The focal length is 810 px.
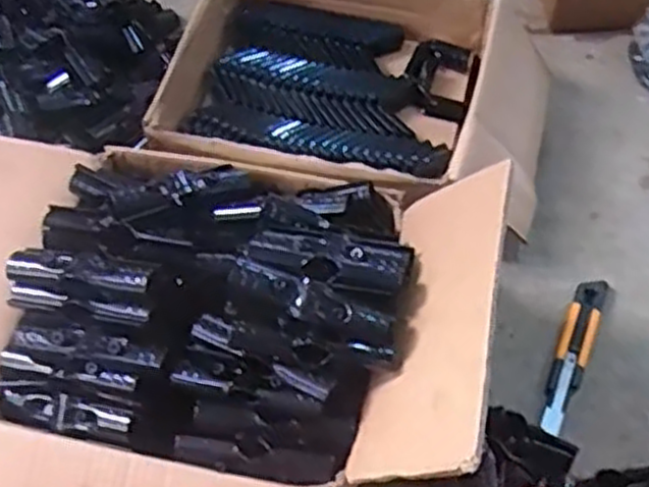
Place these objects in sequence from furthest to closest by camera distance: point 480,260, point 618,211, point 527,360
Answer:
1. point 618,211
2. point 527,360
3. point 480,260

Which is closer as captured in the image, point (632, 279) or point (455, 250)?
point (455, 250)

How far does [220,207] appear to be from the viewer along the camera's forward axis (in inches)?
30.11

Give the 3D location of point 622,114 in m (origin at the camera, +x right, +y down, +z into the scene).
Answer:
(0.368, -0.159, 0.985)

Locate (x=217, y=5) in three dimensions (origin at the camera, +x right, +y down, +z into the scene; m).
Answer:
(-0.127, -0.282, 0.965)

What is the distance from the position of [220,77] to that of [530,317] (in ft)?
1.459

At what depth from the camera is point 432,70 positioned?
94.9cm

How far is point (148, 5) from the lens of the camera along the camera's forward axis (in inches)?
40.67

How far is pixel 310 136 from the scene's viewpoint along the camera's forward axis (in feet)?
2.992

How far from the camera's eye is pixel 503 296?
0.851m

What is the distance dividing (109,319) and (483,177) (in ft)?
1.090

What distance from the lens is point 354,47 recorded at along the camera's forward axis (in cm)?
99.5

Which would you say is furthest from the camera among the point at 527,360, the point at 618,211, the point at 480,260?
the point at 618,211

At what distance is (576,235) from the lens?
90.8 centimetres

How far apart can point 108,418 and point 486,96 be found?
1.579ft

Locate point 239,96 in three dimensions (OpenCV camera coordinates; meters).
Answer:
(-0.097, -0.169, 0.932)

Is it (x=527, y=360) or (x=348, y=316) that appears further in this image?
(x=527, y=360)

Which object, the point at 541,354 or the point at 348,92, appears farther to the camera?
the point at 348,92

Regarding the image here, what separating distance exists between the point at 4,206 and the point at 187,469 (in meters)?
0.305

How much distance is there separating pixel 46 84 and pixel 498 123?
519mm

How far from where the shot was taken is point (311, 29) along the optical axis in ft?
3.245

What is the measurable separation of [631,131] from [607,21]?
171mm

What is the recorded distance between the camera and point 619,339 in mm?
829
